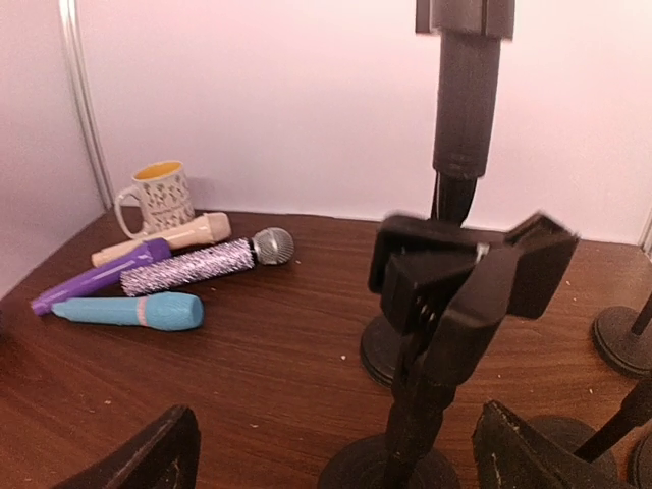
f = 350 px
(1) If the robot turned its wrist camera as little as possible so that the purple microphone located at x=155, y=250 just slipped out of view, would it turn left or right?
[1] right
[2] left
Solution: [1] right
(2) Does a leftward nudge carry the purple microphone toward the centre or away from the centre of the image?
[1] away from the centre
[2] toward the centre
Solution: [1] away from the centre
